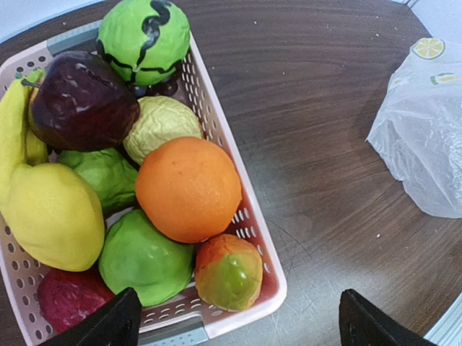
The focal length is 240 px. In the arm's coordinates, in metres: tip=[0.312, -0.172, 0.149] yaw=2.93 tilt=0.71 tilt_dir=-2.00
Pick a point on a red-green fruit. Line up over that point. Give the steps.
Red-green fruit: pixel (229, 272)
Going straight down, the gripper lands at: (230, 294)
Error right in the picture ≈ -0.002 m
Error up in the picture ≈ 0.012 m
Picture right, in the arm's axes = (cos(yaw), sin(yaw)) = (cos(2.93), sin(2.93)) = (-0.978, 0.210)
Picture up, in the arm's axes = (-sin(yaw), cos(yaw)) = (-0.210, -0.978)
Move = error right × picture right + error up × picture up = -0.002 × (-0.978, 0.210) + 0.012 × (-0.210, -0.978) = (-0.001, -0.012) m
Goal = tip + move = (0.312, -0.172) + (-0.001, -0.012) = (0.311, -0.184) m
Length of the move = √((-0.001)² + (-0.012)²) = 0.012 m
Lined up already (within 0.02 m)? 0.012 < 0.02, so yes
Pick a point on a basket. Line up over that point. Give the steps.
Basket: pixel (250, 223)
Going straight down, the gripper lands at: (230, 294)
Error right in the picture ≈ 0.021 m
Error up in the picture ≈ 0.042 m
Picture right, in the arm's axes = (cos(yaw), sin(yaw)) = (cos(2.93), sin(2.93)) = (-0.978, 0.210)
Picture up, in the arm's axes = (-sin(yaw), cos(yaw)) = (-0.210, -0.978)
Move = error right × picture right + error up × picture up = 0.021 × (-0.978, 0.210) + 0.042 × (-0.210, -0.978) = (-0.029, -0.037) m
Goal = tip + move = (0.312, -0.172) + (-0.029, -0.037) = (0.283, -0.209) m
Length of the move = √((-0.029)² + (-0.037)²) = 0.047 m
Lined up already (within 0.02 m)? 0.047 ≥ 0.02, so no
